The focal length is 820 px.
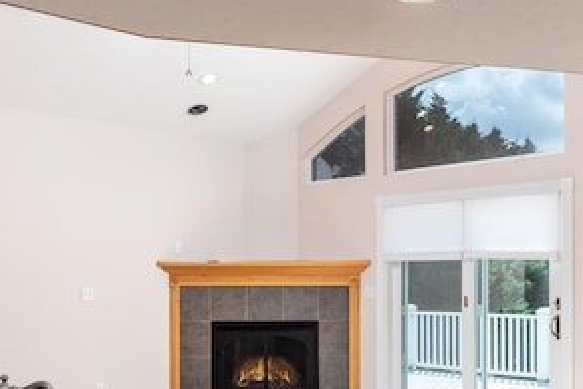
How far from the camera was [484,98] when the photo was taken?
654 cm

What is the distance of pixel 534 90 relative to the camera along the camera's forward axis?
6.17 m

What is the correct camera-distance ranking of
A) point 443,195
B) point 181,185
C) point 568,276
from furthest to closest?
point 181,185 → point 443,195 → point 568,276

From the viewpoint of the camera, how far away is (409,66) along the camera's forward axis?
23.2 feet

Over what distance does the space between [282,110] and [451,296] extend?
2374 millimetres

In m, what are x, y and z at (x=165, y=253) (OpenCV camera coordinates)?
(-1.14, 0.55, 7.64)

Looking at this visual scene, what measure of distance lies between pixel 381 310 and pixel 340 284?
0.46 metres

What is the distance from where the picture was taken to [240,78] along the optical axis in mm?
7002

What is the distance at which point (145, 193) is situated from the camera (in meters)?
7.58

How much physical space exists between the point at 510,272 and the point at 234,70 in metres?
2.74

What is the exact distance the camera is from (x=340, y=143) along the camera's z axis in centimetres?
776

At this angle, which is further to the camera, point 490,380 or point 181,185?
point 181,185

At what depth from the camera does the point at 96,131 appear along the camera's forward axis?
7353 millimetres

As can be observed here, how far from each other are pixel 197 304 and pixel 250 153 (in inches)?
69.3

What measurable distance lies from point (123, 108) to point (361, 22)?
561 cm

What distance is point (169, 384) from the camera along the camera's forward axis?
24.4 ft

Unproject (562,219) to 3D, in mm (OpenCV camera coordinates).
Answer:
(1936, 174, 5736)

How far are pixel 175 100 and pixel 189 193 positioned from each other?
103cm

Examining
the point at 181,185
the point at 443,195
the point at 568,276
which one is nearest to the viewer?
the point at 568,276

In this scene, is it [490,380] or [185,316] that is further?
[185,316]

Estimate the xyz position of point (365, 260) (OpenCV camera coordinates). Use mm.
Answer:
(656, 586, 7166)

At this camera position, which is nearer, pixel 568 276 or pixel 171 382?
pixel 568 276

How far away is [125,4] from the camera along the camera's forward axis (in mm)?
1760
